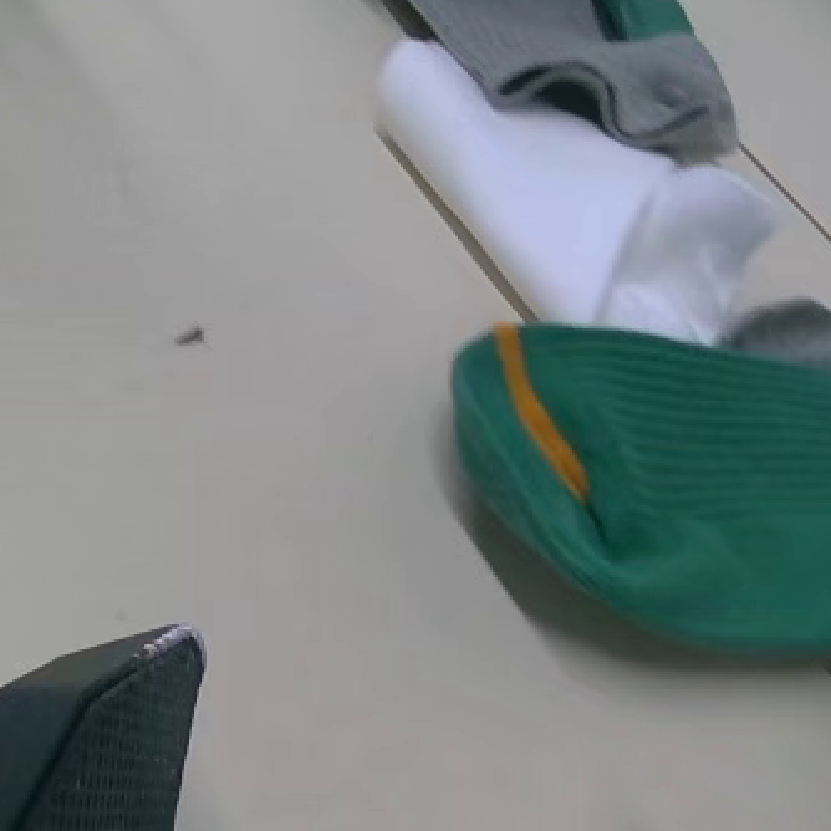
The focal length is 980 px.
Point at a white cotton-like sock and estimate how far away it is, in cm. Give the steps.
Pixel: (548, 192)
Edges: (390, 138), (732, 288)
Apparent size = sqrt((732 - 390)^2 + (288 - 138)^2) = 373 px
Physical size: about 9.4 cm
Depth = focal length * physical size / apparent size = 980 * 9.4 / 373 = 24.7 cm
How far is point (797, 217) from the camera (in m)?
0.30
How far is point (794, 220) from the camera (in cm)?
30.2
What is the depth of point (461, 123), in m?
0.24
